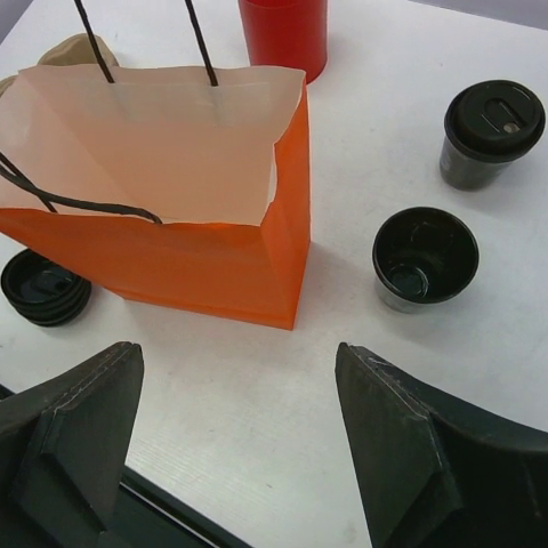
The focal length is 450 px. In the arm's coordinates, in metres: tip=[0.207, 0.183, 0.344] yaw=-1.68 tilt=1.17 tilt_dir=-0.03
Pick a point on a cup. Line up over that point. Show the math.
Cup: pixel (497, 119)
Spot straight below the gripper: (291, 384)
Offset right in the image ≈ 0.207 m
Offset up in the image ≈ 0.239 m
Image right, in the arm's axes = (cos(yaw), sin(yaw)) = (cos(-1.68), sin(-1.68)) = (-0.109, -0.994)
Image up, in the arm's axes = (-sin(yaw), cos(yaw)) = (0.994, -0.109)
Move = offset right × image right + offset up × image up = 0.207 × (-0.109, -0.994) + 0.239 × (0.994, -0.109) = (0.215, -0.232) m
Target = tip + move = (0.207, 0.183) + (0.215, -0.232) = (0.422, -0.049) m
Length of the move = √(0.215² + (-0.232)²) = 0.316 m
Lined up before moving (within 0.02 m)? 0.316 ≥ 0.02, so no
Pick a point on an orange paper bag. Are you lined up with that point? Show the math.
Orange paper bag: pixel (159, 182)
Spot straight below the gripper: (291, 384)
Offset right in the image ≈ -0.107 m
Offset up in the image ≈ 0.172 m
Image right, in the arm's axes = (cos(yaw), sin(yaw)) = (cos(-1.68), sin(-1.68)) = (-0.109, -0.994)
Image up, in the arm's axes = (-sin(yaw), cos(yaw)) = (0.994, -0.109)
Move = offset right × image right + offset up × image up = -0.107 × (-0.109, -0.994) + 0.172 × (0.994, -0.109) = (0.183, 0.088) m
Target = tip + move = (0.207, 0.183) + (0.183, 0.088) = (0.390, 0.271) m
Length of the move = √(0.183² + 0.088²) = 0.203 m
Lined up (within 0.02 m)? 0.203 ≥ 0.02, so no
